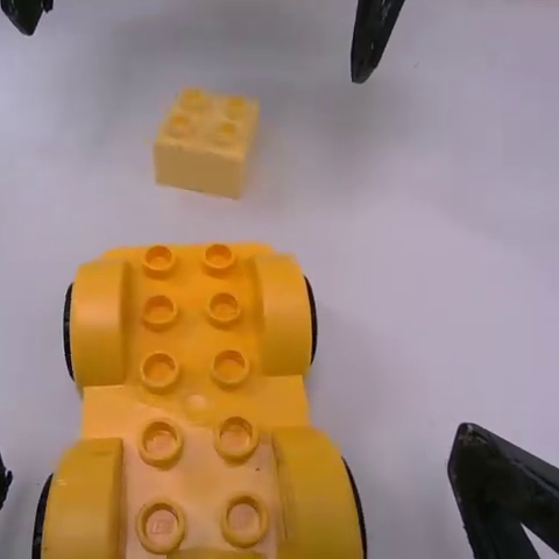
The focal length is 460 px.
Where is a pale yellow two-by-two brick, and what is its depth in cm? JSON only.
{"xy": [205, 136], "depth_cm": 15.9}
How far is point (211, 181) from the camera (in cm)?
16.6
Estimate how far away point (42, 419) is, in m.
0.120
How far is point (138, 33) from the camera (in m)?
0.241
